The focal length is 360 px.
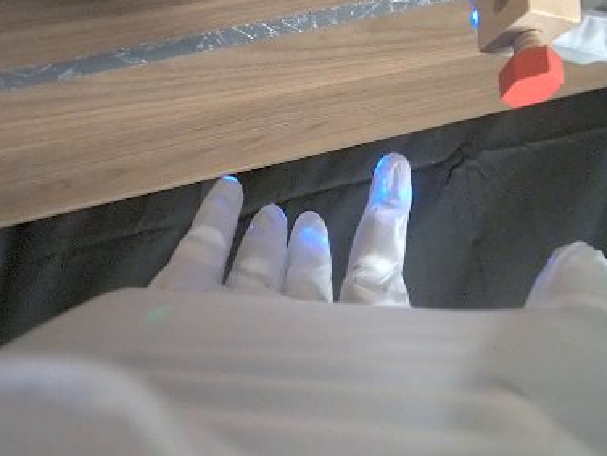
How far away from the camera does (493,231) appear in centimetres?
55.8

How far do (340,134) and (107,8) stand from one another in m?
0.309

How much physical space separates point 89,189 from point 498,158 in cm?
59.7

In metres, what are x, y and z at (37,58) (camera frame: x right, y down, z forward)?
(-0.182, -0.107, 0.275)

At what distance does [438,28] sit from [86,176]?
40.5 centimetres

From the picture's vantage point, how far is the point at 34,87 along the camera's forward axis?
0.300 m

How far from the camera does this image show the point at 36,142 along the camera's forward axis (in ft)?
1.183

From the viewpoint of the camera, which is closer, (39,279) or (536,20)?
(536,20)

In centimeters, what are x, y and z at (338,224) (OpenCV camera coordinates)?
(5.6, -0.3, 53.9)

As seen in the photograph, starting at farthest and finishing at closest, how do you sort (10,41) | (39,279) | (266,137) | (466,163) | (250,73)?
1. (466,163)
2. (39,279)
3. (266,137)
4. (250,73)
5. (10,41)

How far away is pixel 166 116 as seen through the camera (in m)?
0.371

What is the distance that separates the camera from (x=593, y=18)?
0.576ft

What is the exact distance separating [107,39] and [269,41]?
0.117m

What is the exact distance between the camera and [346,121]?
475mm

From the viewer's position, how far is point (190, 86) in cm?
33.9

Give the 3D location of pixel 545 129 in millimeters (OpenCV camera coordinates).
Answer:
(412, -154, 588)

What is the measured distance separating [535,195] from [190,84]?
54.5cm

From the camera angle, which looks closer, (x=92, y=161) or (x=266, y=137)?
(x=92, y=161)

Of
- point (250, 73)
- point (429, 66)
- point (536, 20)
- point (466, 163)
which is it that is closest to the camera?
point (536, 20)

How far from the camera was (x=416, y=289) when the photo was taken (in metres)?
0.534

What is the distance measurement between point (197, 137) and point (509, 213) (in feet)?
1.589

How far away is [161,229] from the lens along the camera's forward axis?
52.4cm

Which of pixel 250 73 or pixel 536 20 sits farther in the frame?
pixel 250 73
